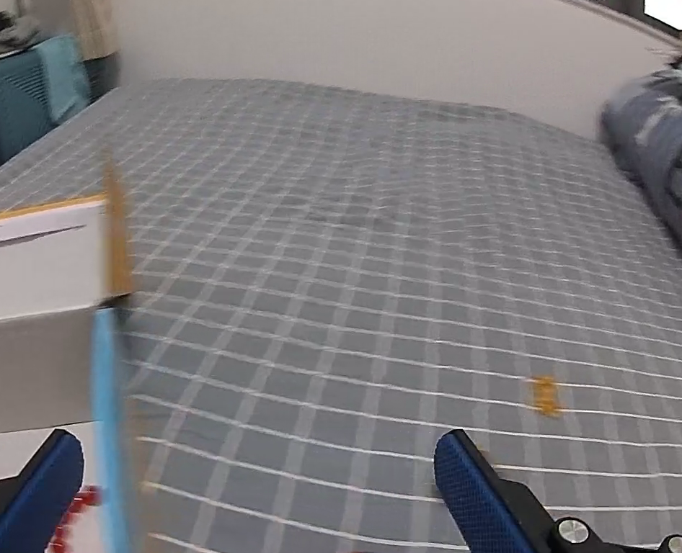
How far apart, point to point, are the point at column 631, row 457 and the point at column 112, row 546?
(A) 43cm
(B) 22cm
Answer:
A
What's the camera depth reading for the point at column 207, row 11?
(A) 61cm
(B) 104cm
(C) 178cm
(D) 304cm
Answer:
B
Is the point at column 23, row 60 farther from the camera than the point at column 582, row 41, or is it the other way around?
(A) the point at column 582, row 41
(B) the point at column 23, row 60
Answer:
A
If you stretched a string from the point at column 207, row 11 straight to the point at column 595, row 255, how long would it be?
(A) 193cm
(B) 111cm
Answer:
B
Distance of the point at column 396, row 428 from the lens?
(A) 20cm
(B) 11cm
(C) 35cm
(D) 63cm
Answer:
C
